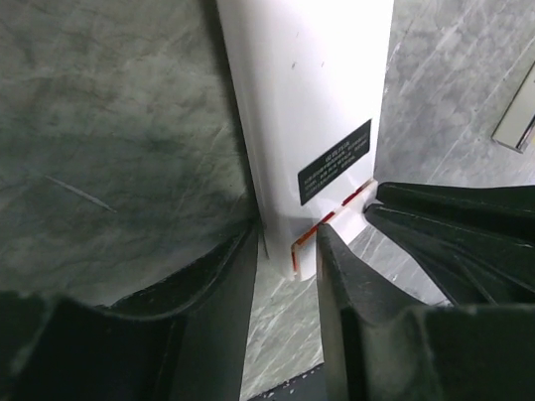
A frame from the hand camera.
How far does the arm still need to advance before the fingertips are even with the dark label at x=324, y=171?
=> 0.6 cm or so.
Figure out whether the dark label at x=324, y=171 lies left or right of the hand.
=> For the dark label at x=324, y=171, it's right.
